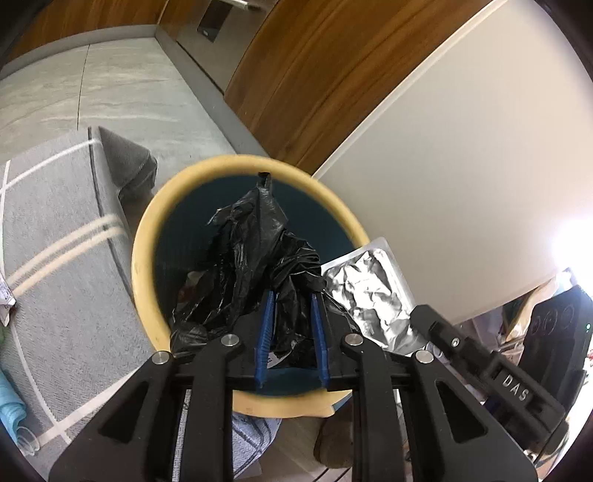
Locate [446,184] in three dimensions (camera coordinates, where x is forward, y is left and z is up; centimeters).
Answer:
(21.1, -17.4, 6.7)

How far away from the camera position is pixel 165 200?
16.1 cm

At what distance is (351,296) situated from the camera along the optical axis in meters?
0.157

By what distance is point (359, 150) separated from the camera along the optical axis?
10.63 inches

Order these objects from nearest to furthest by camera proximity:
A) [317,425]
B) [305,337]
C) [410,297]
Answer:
[305,337] → [410,297] → [317,425]

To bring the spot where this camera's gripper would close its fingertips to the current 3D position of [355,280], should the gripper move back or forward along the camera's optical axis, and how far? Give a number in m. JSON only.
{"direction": "forward", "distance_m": 0.032}

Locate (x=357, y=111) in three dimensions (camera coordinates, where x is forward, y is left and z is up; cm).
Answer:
(34.3, -11.3, 23.3)

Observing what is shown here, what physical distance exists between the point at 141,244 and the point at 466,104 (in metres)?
0.330

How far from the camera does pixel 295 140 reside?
45.6 cm

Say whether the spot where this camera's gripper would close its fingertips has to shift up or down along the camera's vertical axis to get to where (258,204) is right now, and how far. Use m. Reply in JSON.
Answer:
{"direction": "up", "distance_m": 0.055}

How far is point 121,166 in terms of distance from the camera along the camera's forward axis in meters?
0.243

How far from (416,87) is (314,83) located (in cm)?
25.0

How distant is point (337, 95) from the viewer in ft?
1.155

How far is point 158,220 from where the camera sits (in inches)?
5.97

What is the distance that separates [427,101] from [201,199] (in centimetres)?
27.0

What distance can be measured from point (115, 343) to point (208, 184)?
0.546ft

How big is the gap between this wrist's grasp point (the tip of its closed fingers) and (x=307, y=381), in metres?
0.079

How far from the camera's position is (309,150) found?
1.452 ft

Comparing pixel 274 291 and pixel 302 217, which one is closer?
pixel 274 291

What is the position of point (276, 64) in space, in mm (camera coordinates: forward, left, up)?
(398, 38, 402)

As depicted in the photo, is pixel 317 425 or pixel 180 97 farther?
pixel 180 97

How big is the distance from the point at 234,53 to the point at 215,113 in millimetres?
208

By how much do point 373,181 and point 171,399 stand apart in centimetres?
29.3

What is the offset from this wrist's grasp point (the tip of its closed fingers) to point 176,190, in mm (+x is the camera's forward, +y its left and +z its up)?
(41, 98, 79)

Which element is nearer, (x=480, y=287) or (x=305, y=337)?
(x=305, y=337)

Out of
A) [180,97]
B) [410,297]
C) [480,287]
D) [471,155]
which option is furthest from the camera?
[180,97]

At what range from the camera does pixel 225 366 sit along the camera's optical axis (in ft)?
0.199
